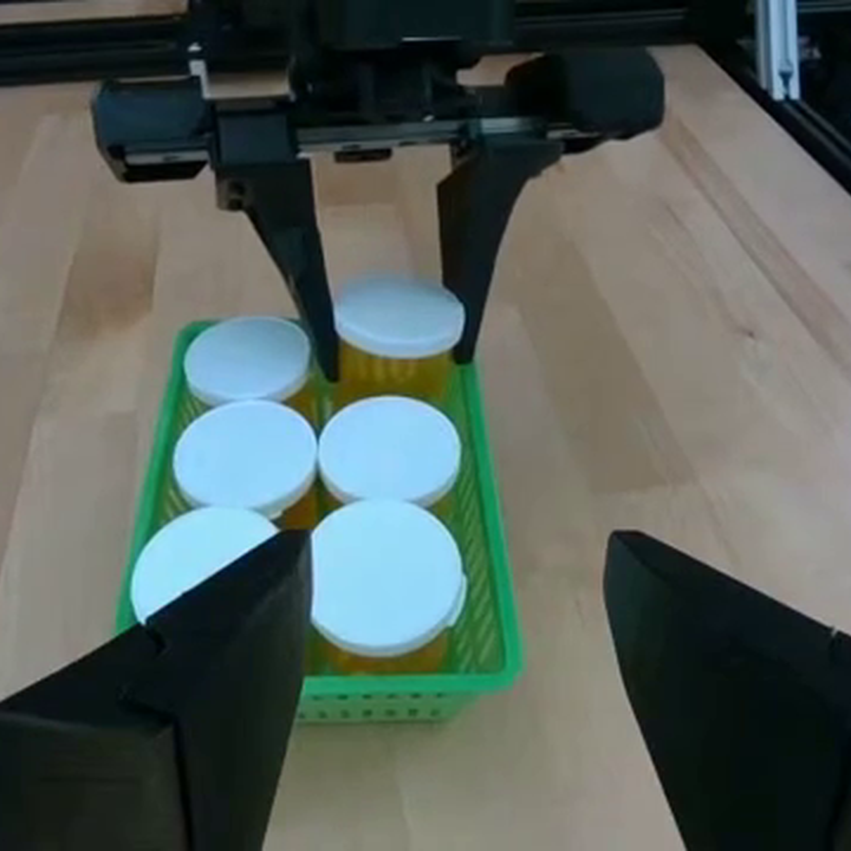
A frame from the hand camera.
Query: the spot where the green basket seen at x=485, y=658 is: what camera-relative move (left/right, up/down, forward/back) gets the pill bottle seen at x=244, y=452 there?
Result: 7.2 centimeters right; 5.7 centimeters down; 3.0 centimeters back
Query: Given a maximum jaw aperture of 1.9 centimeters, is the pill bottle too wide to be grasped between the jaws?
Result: yes
